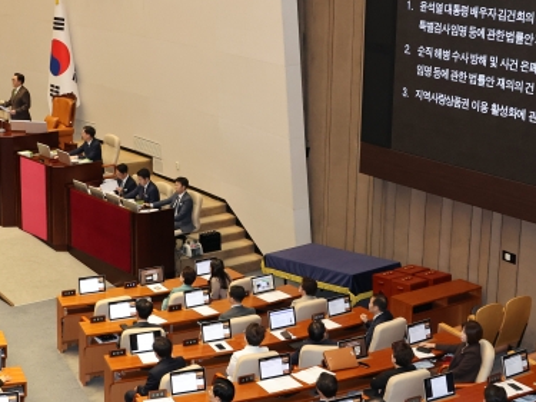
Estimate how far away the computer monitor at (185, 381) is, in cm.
1006.2
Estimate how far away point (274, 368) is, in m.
10.35
